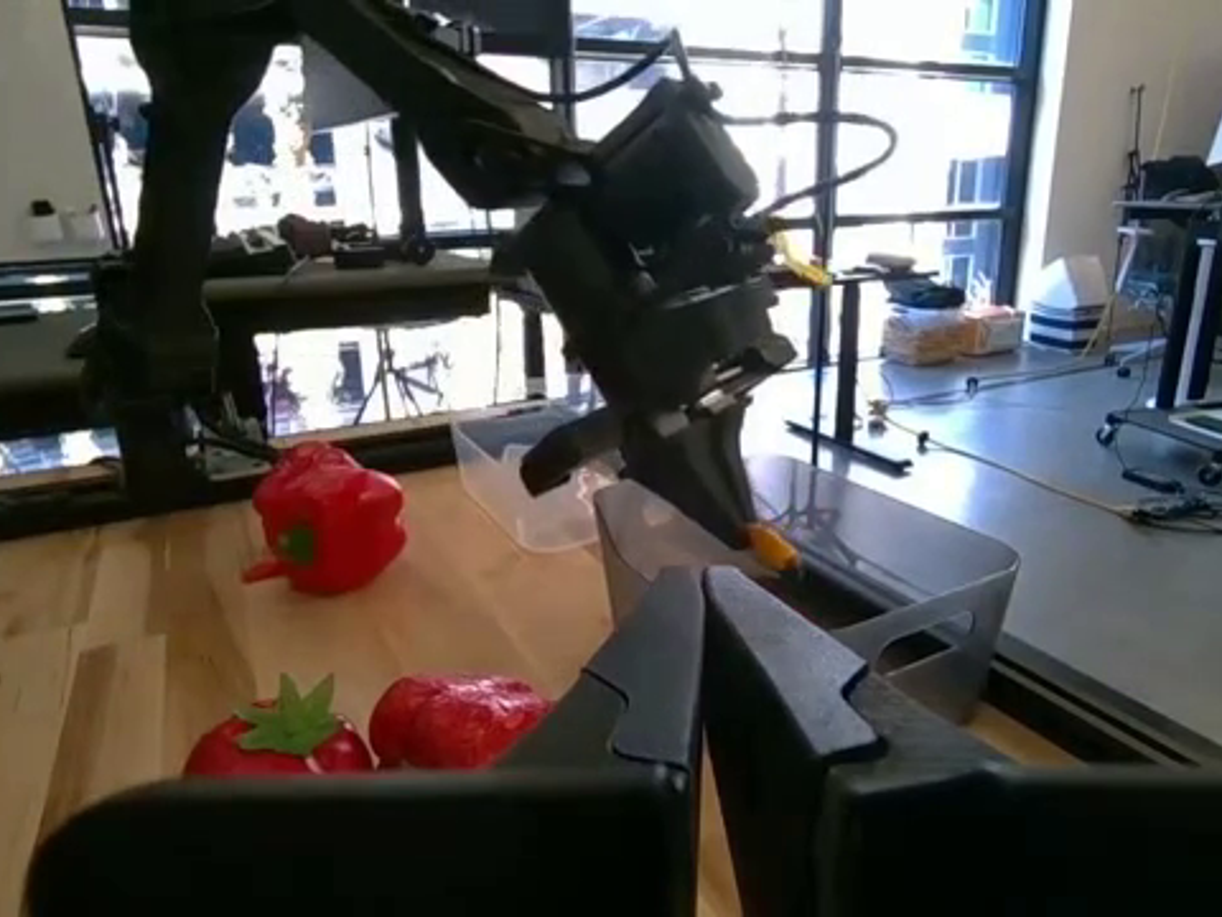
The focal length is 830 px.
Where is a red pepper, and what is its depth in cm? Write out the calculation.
Location: (327, 505)
Endpoints: (258, 511), (402, 529)
Size in the image = sqrt((402 - 258)^2 + (529 - 511)^2) = 145 px
Real size ≈ 9.2 cm
Distance from the camera = focal length * real size / size in the image = 830 * 9.2 / 145 = 52.7 cm
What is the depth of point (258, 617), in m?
0.505
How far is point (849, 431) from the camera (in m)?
3.588
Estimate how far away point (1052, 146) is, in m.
4.412
